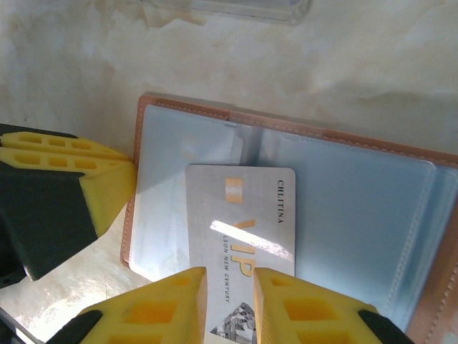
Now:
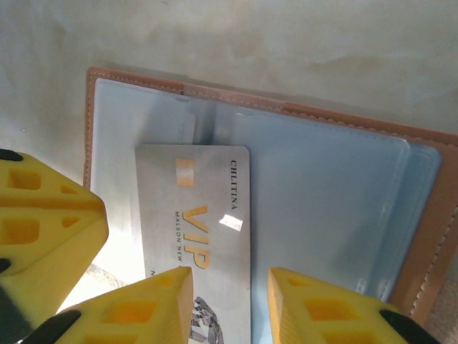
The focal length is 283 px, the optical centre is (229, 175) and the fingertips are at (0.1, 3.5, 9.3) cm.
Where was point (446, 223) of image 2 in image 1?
out of view
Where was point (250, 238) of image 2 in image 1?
[294, 249]
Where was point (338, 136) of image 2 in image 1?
[372, 159]
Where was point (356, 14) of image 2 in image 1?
[398, 58]
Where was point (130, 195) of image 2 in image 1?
[178, 210]
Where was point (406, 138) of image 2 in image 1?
[432, 161]
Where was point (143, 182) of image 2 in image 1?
[192, 198]
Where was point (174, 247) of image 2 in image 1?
[221, 257]
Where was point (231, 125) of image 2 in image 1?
[276, 149]
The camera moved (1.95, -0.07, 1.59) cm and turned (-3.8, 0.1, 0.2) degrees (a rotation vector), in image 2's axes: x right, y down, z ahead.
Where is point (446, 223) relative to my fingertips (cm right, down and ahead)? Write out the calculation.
In image 1: out of view, so can't triangulate
Depth by eye ≈ 7.9 cm
Right of the camera = (x − centre x) × depth ÷ focal length = (446 − 229) × 7.9 ÷ 283 = 6.1 cm
Down from the camera = (y − centre y) × depth ÷ focal length = (223 − 175) × 7.9 ÷ 283 = 1.3 cm
From the fingertips = (right, down, depth) − fingertips = (6.1, 1.3, 7.9) − (0.1, 3.5, 9.3) = (6.0, -2.2, -1.4) cm
Between the fingers? no
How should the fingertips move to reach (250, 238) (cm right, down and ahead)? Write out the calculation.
In image 1: (294, 249)
Lens distortion: small
Without the rotation = (294, 249) rotated by (3.8, -0.1, -0.2) degrees = (293, 229)
Disparity in x = 293 − 250 = 43 px
Pixels from centre = 293 − 229 = 64 px
Depth = (focal length × move right − pixels from centre × move ahead) ÷ disparity = (283 × 1.95 − 64 × 1.59) ÷ 43 = (551.85 − 101.76) ÷ 43 = 450.09 ÷ 43 = 10.5 cm
Right of the camera = (x − centre x) × depth ÷ focal length = (250 − 229) × 10.5 ÷ 283 = 0.8 cm
Down from the camera = (y − centre y) × depth ÷ focal length = (238 − 175) × 10.5 ÷ 283 = 2.3 cm
From the fingertips = (right, down, depth) − fingertips = (0.8, 2.3, 10.5) − (0.1, 3.5, 9.3) = (0.7, -1.2, 1.2) cm
Between the fingers? no
